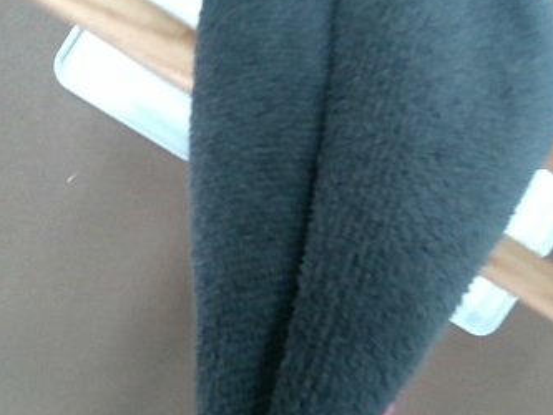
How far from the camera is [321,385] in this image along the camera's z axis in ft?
0.331

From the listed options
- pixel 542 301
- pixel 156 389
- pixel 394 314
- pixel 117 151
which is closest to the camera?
pixel 394 314

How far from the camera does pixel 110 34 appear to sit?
0.453 ft

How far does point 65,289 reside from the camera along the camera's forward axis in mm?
297

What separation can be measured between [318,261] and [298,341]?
0.045 ft

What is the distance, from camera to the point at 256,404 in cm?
10.5

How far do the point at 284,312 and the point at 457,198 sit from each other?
3.6 cm

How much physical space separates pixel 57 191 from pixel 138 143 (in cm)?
4.2

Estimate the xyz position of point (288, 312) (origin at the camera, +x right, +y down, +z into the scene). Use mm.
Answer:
(2, 18, 109)

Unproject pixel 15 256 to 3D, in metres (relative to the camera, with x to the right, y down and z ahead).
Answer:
(-0.115, 0.022, 0.291)

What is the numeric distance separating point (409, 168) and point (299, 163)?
2.0cm

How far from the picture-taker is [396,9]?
12.2 cm

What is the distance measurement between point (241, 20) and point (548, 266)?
108mm

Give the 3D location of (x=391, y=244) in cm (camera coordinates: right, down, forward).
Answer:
(1.9, 0.6, 10.7)

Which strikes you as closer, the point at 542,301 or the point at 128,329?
the point at 542,301

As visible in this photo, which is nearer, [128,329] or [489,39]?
[489,39]

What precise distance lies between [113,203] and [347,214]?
0.655 ft

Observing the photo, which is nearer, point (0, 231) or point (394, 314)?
point (394, 314)

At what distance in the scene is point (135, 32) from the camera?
0.451 ft

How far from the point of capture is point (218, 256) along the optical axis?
113 mm

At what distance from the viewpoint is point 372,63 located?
0.392 feet

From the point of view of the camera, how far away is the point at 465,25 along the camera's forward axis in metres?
0.123

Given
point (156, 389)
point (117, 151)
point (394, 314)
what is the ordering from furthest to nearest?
point (156, 389) → point (117, 151) → point (394, 314)
